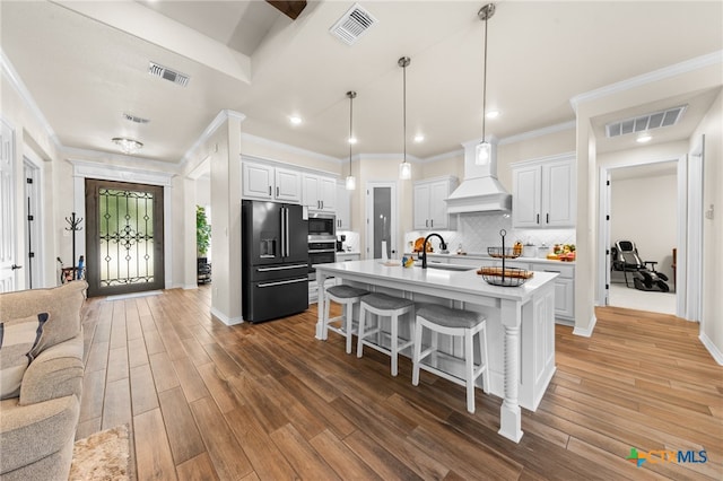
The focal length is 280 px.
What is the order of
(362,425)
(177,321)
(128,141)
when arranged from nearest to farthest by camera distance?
1. (362,425)
2. (177,321)
3. (128,141)

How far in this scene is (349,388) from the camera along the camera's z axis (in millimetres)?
2236

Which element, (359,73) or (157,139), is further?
(157,139)

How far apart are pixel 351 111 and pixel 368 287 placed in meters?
2.44

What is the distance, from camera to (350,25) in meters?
2.21

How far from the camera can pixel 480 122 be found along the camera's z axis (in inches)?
164

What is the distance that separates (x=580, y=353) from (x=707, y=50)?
3079 mm

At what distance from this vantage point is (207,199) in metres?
8.35

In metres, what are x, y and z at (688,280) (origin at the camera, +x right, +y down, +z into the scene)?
(4.65, 0.57, 3.92)

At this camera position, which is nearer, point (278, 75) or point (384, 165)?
point (278, 75)

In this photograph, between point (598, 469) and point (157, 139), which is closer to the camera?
point (598, 469)

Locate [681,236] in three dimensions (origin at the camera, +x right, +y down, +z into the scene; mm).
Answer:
(4778, -59, 4105)

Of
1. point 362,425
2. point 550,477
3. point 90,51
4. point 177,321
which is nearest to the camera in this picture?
point 550,477

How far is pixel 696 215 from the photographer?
378cm

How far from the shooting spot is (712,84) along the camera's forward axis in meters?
2.63

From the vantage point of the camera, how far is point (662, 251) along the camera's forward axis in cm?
657

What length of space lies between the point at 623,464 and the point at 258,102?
4531 mm

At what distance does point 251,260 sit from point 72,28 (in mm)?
2696

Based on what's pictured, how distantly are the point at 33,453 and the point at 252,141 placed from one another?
4.50m

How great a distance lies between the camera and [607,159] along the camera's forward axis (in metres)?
4.79

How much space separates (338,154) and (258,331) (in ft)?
12.6

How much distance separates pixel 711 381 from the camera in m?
2.34

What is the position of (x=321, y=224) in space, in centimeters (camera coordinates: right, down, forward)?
(-77, -31, 527)
